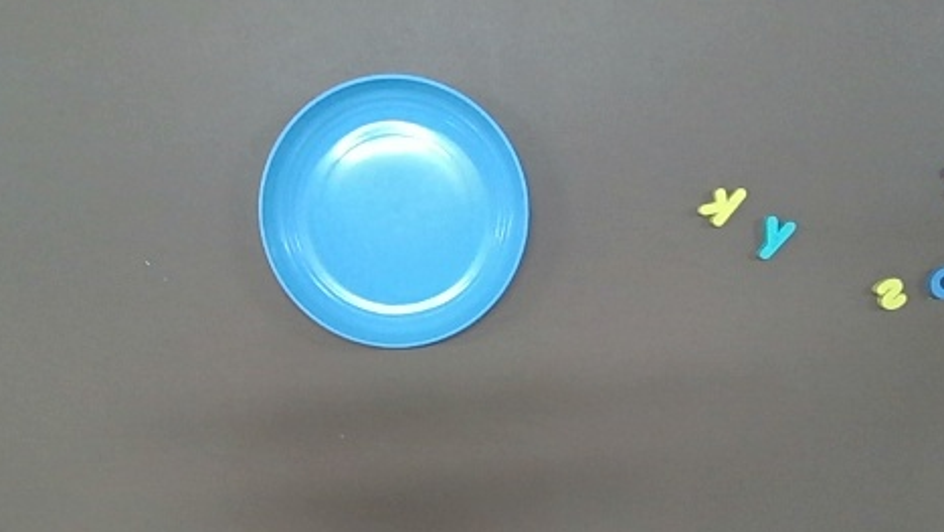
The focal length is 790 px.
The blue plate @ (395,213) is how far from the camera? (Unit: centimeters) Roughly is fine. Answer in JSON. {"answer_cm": 59}
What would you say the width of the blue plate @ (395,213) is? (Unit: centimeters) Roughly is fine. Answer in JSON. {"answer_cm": 20}
